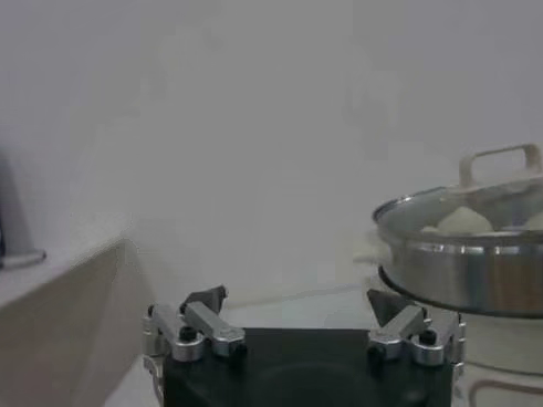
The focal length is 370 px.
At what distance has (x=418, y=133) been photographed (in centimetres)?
70.7

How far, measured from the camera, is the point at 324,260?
2.528 feet

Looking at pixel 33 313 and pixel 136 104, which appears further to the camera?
pixel 33 313

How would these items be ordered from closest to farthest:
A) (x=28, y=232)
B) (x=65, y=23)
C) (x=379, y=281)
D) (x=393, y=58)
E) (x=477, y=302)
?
1. (x=477, y=302)
2. (x=379, y=281)
3. (x=393, y=58)
4. (x=65, y=23)
5. (x=28, y=232)

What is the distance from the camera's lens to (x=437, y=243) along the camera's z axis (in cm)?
34.0

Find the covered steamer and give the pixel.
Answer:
(514,267)

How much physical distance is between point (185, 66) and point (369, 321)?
60.1 cm

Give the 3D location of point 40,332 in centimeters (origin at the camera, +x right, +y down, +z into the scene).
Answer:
(-54.3, 30.3, 86.6)

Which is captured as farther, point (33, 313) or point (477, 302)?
point (33, 313)

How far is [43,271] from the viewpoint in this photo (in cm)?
59.5

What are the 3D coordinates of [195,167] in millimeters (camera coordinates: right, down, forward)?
(-158, -75, 767)

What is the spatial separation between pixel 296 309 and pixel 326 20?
564 mm

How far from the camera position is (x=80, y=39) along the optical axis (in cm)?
75.0

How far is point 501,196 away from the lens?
1.657ft

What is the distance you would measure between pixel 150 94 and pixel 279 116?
268mm

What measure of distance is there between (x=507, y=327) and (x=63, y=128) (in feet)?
2.78

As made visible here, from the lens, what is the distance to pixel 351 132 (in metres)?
0.72

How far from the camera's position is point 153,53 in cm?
73.8
